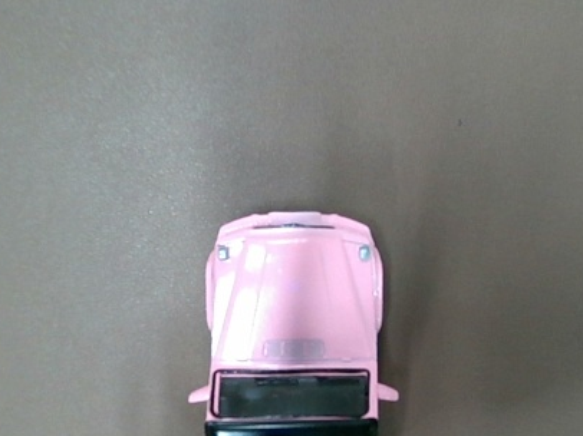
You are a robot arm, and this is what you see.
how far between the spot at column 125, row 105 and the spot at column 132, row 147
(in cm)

1.3 centimeters

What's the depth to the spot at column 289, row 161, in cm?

18.1 centimeters

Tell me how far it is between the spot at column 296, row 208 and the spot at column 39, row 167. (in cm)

8.2 centimeters

